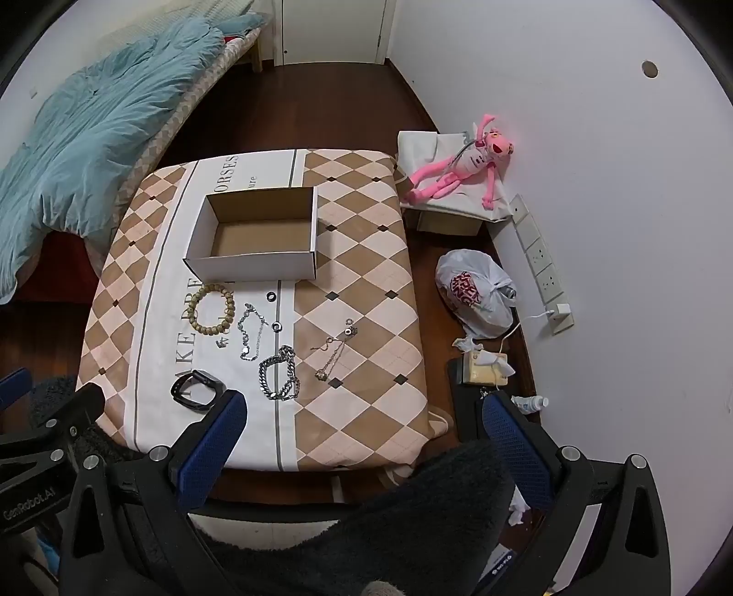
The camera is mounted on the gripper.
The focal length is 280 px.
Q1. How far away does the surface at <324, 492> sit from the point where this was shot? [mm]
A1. Roughly 641 mm from the viewpoint.

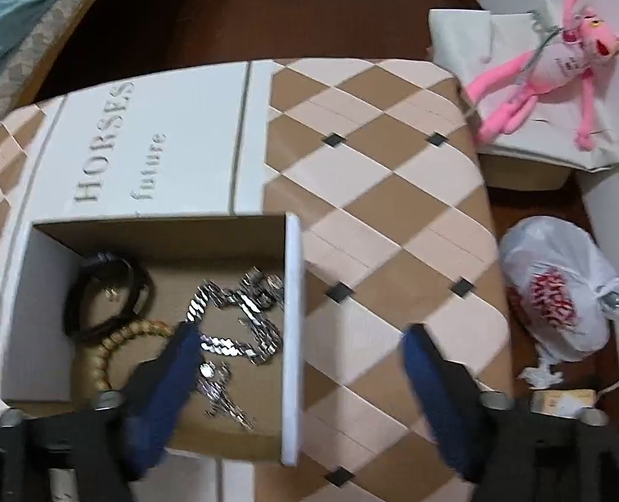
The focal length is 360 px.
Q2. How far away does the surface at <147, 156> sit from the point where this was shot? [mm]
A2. Roughly 276 mm from the viewpoint.

